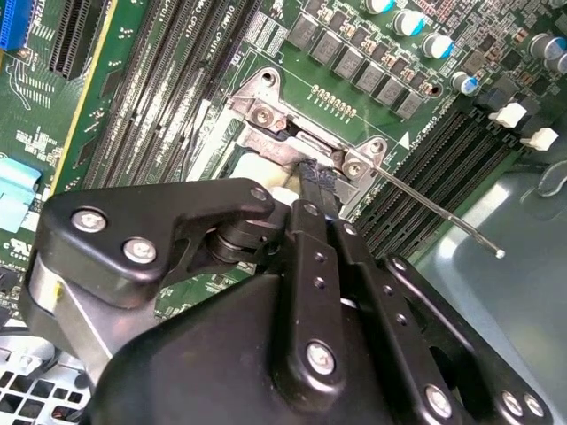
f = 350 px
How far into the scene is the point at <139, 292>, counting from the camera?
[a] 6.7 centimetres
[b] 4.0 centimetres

a

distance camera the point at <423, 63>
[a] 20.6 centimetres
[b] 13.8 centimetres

b

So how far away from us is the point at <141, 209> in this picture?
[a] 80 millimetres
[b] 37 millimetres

a

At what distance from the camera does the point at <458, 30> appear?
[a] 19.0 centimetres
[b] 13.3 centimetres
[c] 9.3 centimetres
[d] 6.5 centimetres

b

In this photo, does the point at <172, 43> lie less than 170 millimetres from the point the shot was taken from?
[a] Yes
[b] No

a

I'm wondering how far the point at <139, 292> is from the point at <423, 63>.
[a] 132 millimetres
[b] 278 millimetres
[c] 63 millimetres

a

